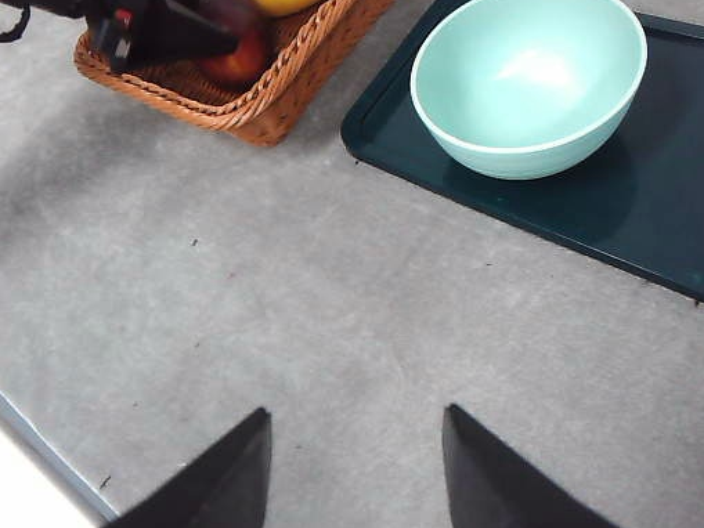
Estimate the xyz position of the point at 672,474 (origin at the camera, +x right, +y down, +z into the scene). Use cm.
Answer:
(14.1, 9.3, 27.3)

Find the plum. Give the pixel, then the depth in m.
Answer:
(249, 55), 0.430 m

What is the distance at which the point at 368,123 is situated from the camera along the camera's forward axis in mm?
425

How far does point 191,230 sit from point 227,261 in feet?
0.143

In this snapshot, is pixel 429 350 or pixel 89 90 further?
pixel 89 90

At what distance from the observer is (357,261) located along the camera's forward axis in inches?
14.81

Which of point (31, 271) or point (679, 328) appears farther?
point (31, 271)

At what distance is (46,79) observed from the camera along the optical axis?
575 millimetres

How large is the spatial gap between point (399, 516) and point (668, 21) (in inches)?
13.09

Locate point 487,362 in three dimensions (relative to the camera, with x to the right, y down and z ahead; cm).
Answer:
(7.0, 5.1, 32.2)

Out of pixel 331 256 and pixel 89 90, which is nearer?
pixel 331 256

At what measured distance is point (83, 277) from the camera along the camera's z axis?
0.440 metres

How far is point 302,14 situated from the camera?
483 millimetres

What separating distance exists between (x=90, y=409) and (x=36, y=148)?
258 mm

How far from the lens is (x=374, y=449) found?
317mm

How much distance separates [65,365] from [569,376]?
0.310 metres

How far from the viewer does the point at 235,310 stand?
1.266 ft

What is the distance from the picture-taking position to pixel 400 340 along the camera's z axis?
0.342m
